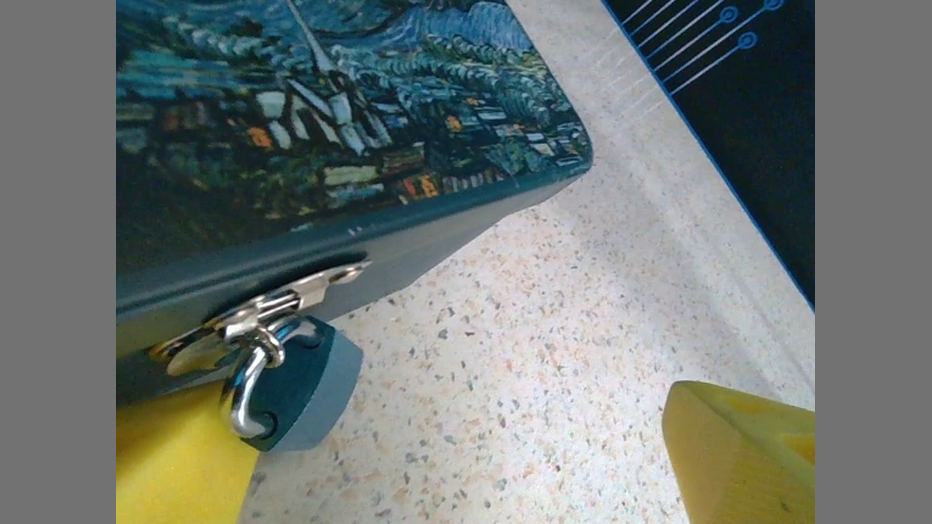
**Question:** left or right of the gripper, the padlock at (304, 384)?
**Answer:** Left

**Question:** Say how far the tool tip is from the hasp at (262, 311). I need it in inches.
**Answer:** Roughly 2 inches

